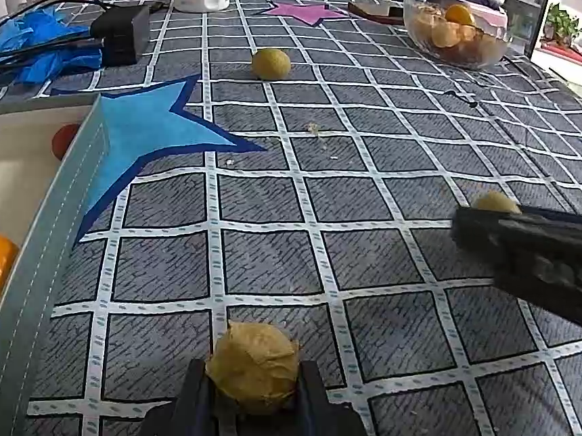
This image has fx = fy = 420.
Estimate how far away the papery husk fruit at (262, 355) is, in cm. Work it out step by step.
Real size ~ 2.3 cm
Edges: (232, 399), (280, 330)
Apparent size = sqrt((280 - 232)**2 + (399 - 330)**2) = 84 px
Depth = focal length * real size / apparent size = 420 * 2.3 / 84 = 11.5 cm
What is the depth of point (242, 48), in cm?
32.9
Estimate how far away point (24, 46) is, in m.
0.291
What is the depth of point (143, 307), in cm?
14.8
